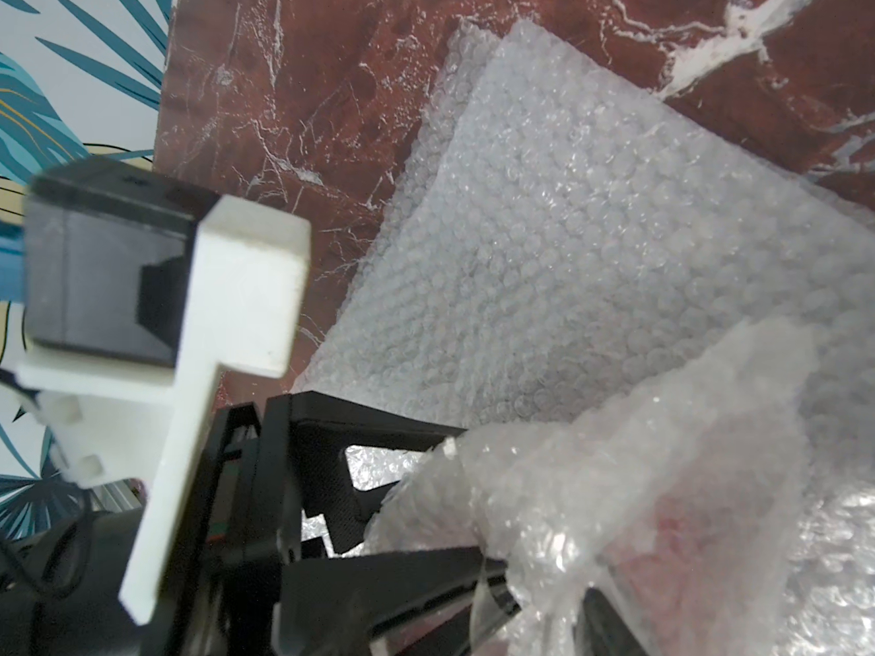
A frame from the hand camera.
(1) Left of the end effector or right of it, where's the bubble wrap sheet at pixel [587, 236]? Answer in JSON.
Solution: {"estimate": "right"}
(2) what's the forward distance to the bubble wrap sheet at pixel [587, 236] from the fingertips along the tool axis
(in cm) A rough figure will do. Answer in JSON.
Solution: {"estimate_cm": 14}
